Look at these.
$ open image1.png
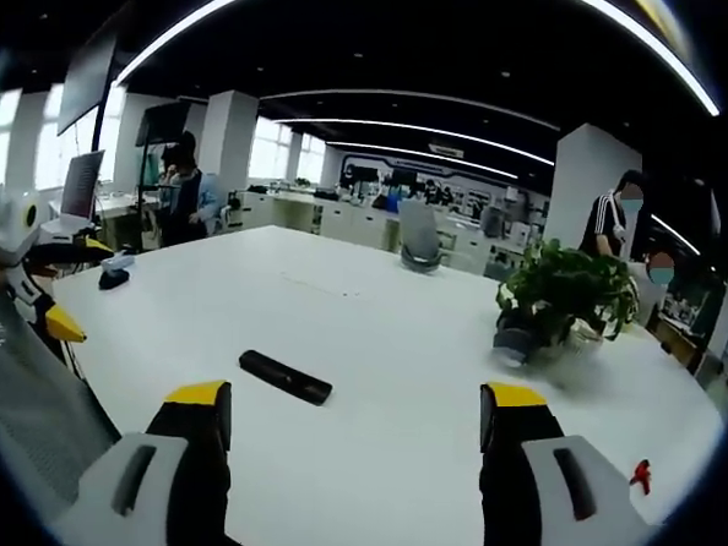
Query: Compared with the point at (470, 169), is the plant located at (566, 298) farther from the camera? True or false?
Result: false
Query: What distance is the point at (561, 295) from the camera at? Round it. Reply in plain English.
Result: It's roughly 0.44 meters from the lens.
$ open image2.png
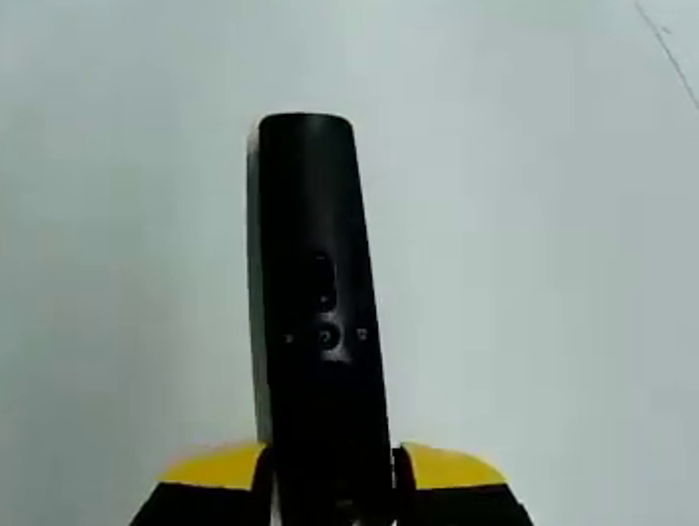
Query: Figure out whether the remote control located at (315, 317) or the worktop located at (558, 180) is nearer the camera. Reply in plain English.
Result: It's the remote control.
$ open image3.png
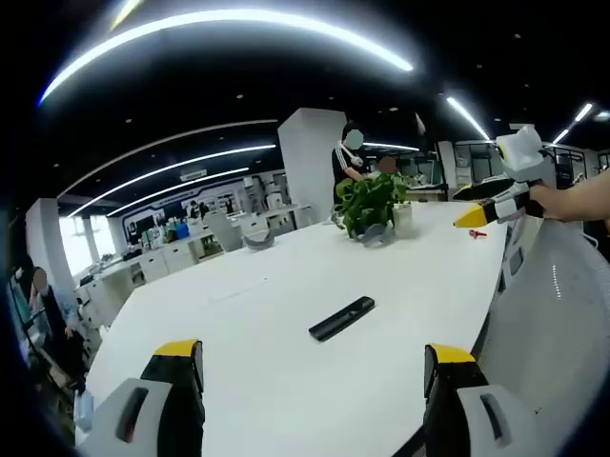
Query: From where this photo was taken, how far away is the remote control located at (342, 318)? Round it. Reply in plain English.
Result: Somewhere near 0.37 meters.
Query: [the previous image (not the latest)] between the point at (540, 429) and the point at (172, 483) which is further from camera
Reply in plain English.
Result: It would be the point at (540, 429).
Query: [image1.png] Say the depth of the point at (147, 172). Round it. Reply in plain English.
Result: 1.31 meters, roughly.
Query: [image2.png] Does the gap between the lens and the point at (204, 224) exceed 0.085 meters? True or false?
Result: true
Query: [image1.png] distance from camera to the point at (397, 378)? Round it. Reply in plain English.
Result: Looks like 0.40 meters.
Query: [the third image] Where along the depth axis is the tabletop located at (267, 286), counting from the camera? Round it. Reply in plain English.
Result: That's 0.61 meters.
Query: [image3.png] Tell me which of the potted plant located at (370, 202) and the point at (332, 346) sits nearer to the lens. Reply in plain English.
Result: That's the point at (332, 346).
